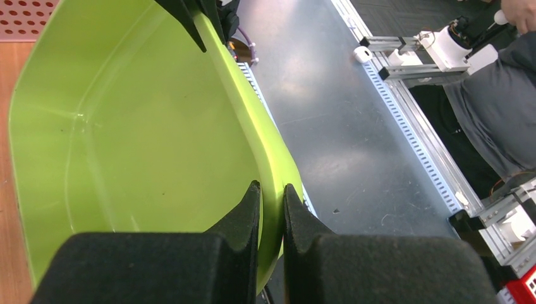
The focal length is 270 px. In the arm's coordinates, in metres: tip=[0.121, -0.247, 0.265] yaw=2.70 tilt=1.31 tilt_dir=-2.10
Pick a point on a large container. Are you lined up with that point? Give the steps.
Large container: pixel (146, 139)
Spot straight below the gripper: (271, 188)
Error right in the image ≈ -0.086 m
Error up in the image ≈ 0.068 m
Image right, in the arm's axes = (cos(yaw), sin(yaw)) = (cos(2.70), sin(2.70)) = (-0.904, 0.427)
Image up, in the arm's axes = (-sin(yaw), cos(yaw)) = (-0.427, -0.904)
Move = error right × image right + error up × image up = -0.086 × (-0.904, 0.427) + 0.068 × (-0.427, -0.904) = (0.049, -0.098) m
New position = tip + move = (0.121, -0.247) + (0.049, -0.098) = (0.170, -0.345) m
Length of the move = √(0.049² + (-0.098)²) = 0.110 m
Lined up (within 0.02 m)? 0.110 ≥ 0.02, so no
